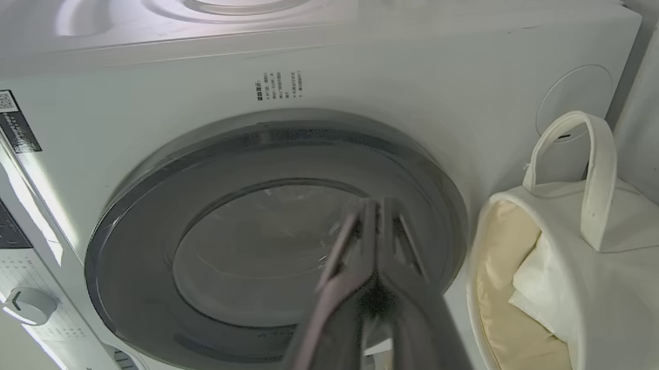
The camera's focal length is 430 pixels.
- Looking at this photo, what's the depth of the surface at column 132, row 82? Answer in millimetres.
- Looks like 413 mm.
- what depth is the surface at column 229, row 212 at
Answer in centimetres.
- Depth: 54.5 cm.
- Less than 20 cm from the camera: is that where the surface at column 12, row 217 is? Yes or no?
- No.
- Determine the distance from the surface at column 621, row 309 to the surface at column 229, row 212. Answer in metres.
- 0.440 m or so.
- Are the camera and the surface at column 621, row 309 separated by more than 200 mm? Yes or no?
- Yes.
